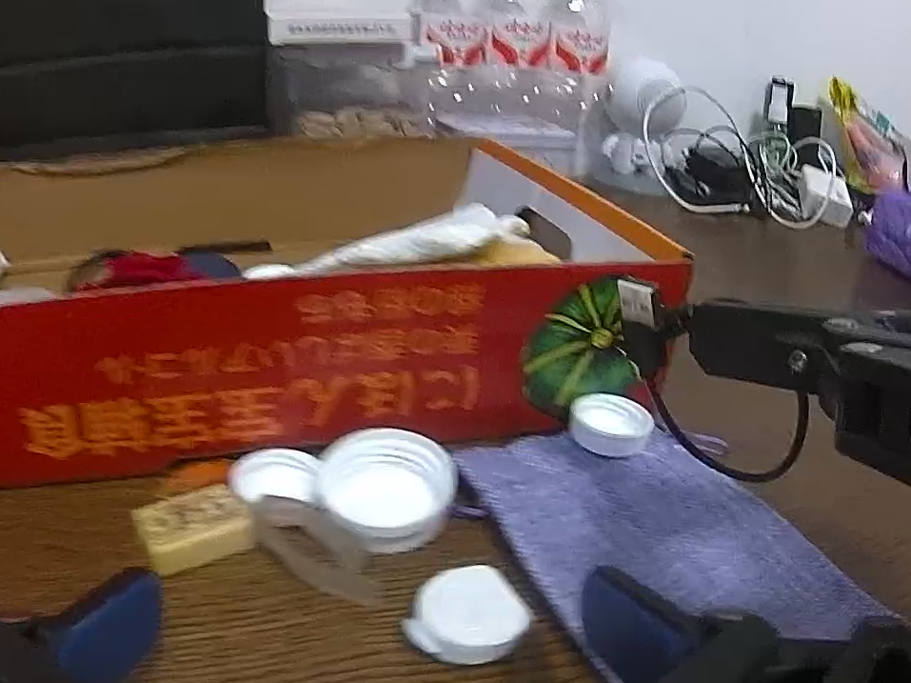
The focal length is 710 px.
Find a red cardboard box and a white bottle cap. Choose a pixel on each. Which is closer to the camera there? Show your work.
Red cardboard box: pixel (186, 391), depth ≈ 21.9 cm
White bottle cap: pixel (466, 612), depth ≈ 17.4 cm
Depths: 17.4 < 21.9
Closer to the camera: white bottle cap
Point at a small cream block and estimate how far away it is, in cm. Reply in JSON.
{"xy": [191, 530], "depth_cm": 19.8}
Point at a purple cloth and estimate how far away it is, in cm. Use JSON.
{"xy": [663, 535], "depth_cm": 21.1}
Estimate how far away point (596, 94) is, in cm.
60.5
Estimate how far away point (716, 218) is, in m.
0.580
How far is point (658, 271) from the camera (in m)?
0.236
